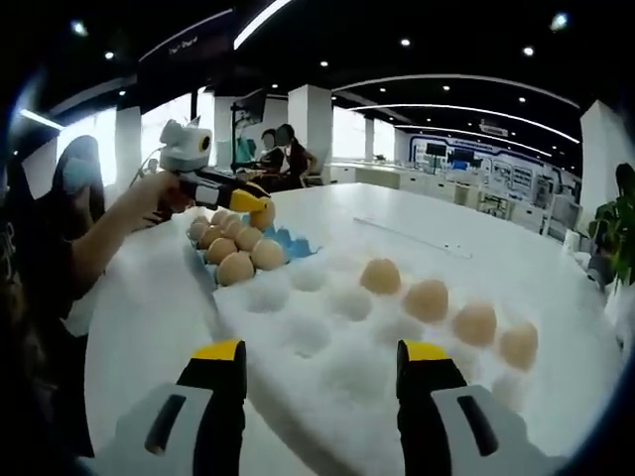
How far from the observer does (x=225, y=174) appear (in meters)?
0.307

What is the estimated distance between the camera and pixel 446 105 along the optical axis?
346.7cm

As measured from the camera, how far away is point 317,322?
16.1 cm

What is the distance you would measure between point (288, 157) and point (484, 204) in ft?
16.162

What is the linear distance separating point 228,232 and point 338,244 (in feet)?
0.621

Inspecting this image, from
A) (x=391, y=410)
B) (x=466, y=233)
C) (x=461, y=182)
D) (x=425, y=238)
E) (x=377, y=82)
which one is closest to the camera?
(x=391, y=410)

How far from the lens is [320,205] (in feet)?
2.113

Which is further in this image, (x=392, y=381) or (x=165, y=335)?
(x=165, y=335)

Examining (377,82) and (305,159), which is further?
(377,82)

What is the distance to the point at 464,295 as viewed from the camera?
18.2 cm

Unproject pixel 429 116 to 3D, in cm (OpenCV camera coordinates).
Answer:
(336.6, -405.3, 498.9)

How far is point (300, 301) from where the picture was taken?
18.2 cm

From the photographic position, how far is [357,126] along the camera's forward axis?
18.168 feet

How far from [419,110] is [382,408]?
6820 millimetres

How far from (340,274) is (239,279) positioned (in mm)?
107

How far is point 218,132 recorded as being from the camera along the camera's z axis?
12.020 feet

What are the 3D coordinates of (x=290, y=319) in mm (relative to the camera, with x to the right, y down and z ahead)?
(-26, 61, 163)
